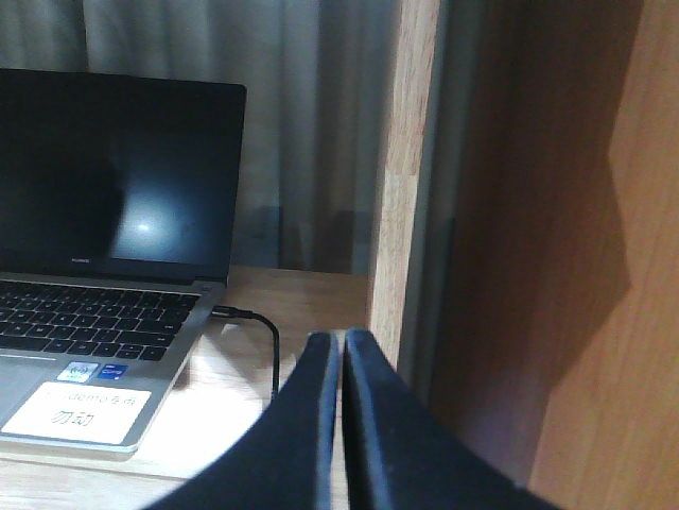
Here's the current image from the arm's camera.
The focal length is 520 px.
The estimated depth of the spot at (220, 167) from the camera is 56 cm.
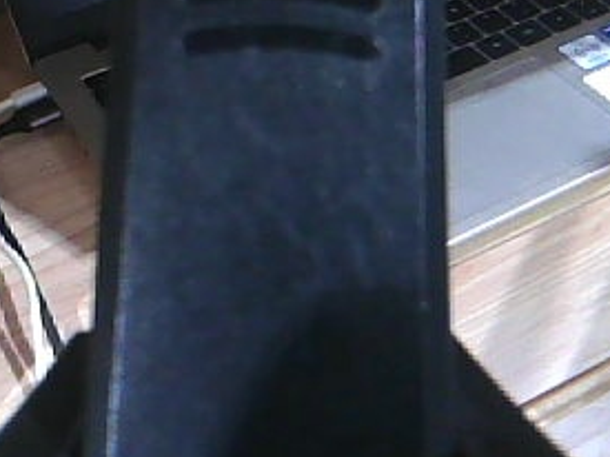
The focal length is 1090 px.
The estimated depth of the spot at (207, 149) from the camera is 10 cm.
